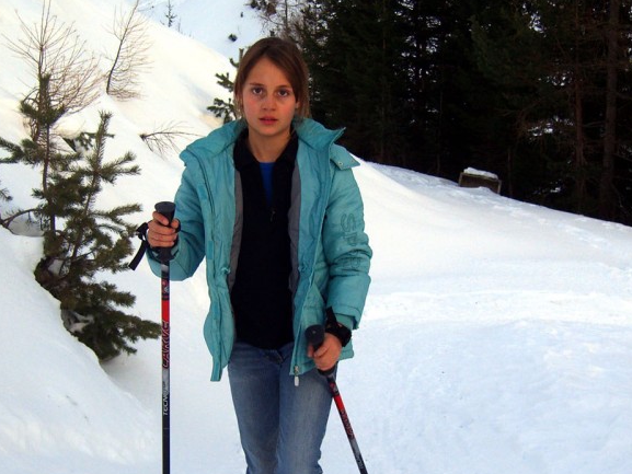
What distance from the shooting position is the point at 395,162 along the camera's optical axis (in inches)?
1241

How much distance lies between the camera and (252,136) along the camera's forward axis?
123 inches

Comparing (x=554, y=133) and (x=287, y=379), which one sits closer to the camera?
(x=287, y=379)

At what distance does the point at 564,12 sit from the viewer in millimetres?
22419

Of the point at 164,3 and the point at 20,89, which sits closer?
the point at 20,89

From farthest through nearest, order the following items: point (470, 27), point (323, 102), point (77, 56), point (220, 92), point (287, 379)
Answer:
1. point (323, 102)
2. point (470, 27)
3. point (220, 92)
4. point (77, 56)
5. point (287, 379)

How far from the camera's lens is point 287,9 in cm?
5024

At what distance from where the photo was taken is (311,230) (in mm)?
3005

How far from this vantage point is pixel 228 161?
3.08 metres

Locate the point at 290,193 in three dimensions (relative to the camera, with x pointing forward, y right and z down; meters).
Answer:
(3.06, -0.09, -0.16)

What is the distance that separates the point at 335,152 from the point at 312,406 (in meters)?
0.91

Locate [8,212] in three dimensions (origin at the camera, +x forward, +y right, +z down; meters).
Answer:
(8.72, -3.18, -0.25)

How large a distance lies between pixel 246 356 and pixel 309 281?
1.21 feet

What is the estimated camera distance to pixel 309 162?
3.06 m

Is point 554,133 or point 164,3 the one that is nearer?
point 554,133

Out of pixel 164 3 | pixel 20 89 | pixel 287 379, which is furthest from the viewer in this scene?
pixel 164 3

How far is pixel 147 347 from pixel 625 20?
1801 centimetres

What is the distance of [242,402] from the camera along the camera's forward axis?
3.12 meters

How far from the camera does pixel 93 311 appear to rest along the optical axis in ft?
24.1

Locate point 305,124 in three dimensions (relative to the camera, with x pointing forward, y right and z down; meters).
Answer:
(3.15, -0.04, -0.41)

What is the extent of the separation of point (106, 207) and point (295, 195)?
931 centimetres

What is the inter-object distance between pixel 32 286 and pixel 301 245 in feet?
15.6

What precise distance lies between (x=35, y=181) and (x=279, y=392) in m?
8.34
